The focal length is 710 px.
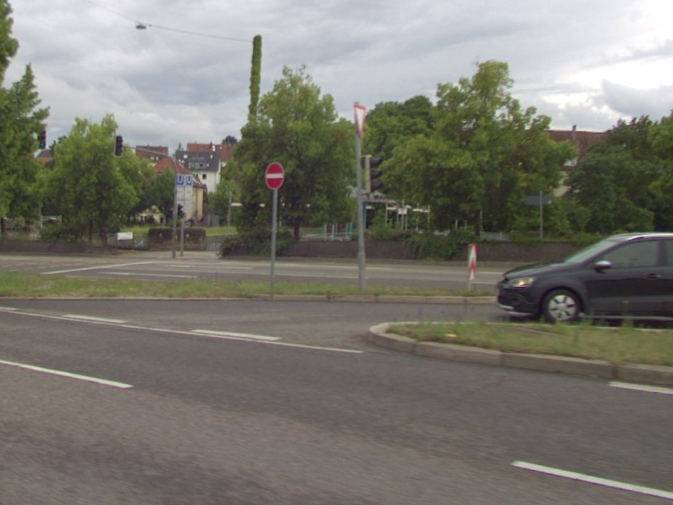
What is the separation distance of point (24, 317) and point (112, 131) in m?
34.5

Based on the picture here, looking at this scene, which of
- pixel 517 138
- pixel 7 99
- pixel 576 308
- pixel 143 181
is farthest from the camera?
pixel 143 181

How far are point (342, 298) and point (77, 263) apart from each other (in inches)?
935

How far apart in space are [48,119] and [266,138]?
15.4 m

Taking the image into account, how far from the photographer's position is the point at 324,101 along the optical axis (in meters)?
36.0

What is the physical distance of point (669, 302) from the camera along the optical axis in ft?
40.0

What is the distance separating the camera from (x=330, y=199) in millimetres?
36486

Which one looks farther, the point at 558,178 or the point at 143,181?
the point at 143,181

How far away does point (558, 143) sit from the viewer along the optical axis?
33.4 metres

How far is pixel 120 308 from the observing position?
13877 mm

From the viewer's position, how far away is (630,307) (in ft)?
40.2

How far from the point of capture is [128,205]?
43346 millimetres

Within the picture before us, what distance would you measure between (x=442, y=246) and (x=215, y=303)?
18567 mm

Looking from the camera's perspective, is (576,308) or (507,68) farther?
(507,68)

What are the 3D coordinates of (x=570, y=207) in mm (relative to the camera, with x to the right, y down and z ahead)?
(9010, -1788, 30375)

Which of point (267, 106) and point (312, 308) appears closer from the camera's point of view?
point (312, 308)

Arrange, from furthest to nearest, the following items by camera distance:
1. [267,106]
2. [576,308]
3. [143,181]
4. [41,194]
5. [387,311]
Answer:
1. [143,181]
2. [41,194]
3. [267,106]
4. [387,311]
5. [576,308]

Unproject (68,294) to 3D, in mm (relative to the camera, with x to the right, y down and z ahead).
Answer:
(-6453, 1026, 16448)

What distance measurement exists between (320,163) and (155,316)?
79.8ft

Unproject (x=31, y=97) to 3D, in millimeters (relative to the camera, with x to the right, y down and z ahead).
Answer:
(-9209, -4547, 20175)

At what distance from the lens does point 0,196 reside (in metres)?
19.3

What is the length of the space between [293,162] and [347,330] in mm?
24356

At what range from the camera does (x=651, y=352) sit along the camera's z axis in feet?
28.2
